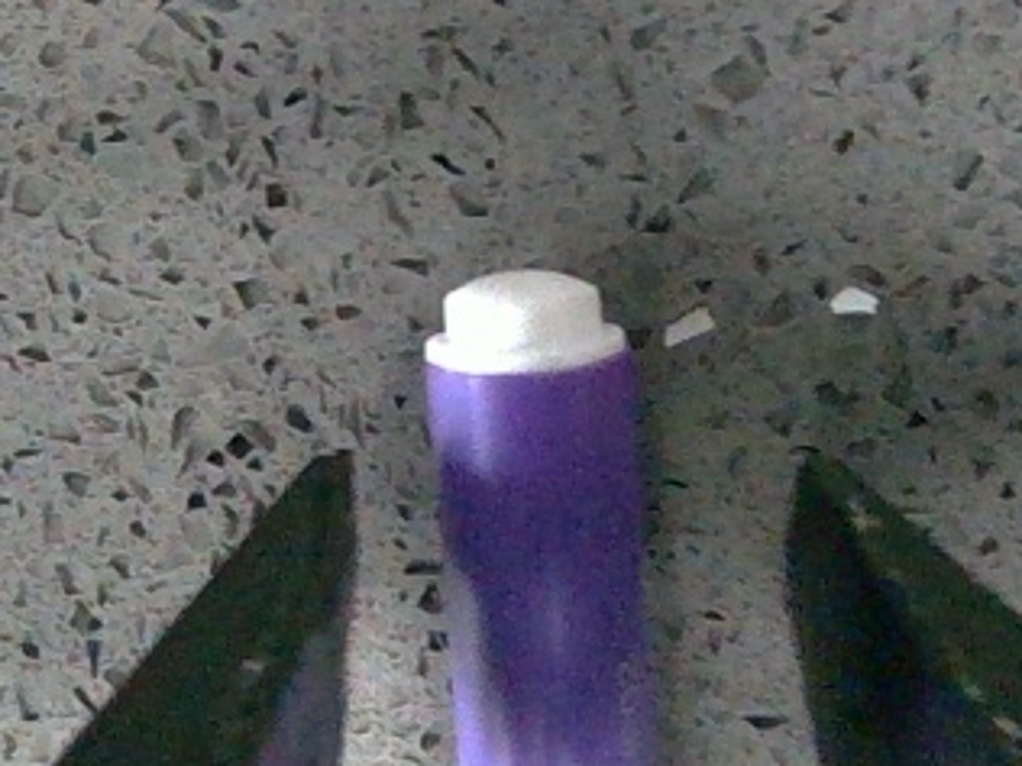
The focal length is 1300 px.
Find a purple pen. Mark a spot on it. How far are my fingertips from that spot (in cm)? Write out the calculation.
Where the fingertips would meet: at (552, 507), depth ≈ 10.2 cm
Purple pen: at (544, 641), depth ≈ 9.4 cm
Forward = object depth - fingertip depth = 9.4 - 10.2 = -0.8 cm
Right of the fingertips ≈ -0.1 cm
Down from the fingertips ≈ 0.8 cm
Total distance = √(forward² + right² + down²) = √((-0.8)² + (-0.1)² + 0.8²) = 1.1 cm
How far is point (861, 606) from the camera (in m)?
0.087
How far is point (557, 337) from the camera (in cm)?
9.5
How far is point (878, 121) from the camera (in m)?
0.097
